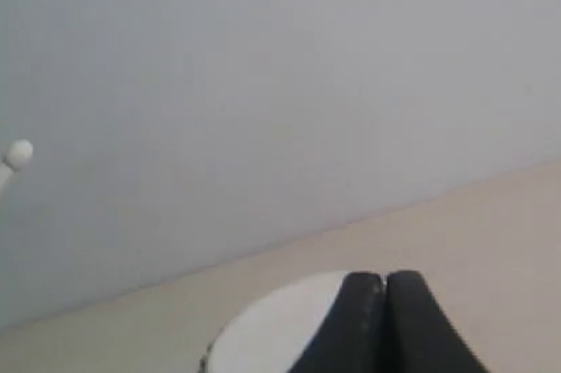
**Question:** How far is the drum from where the fingertips are?
[1] 14.6 cm
[2] 8.6 cm
[3] 24.9 cm
**Answer:** [3]

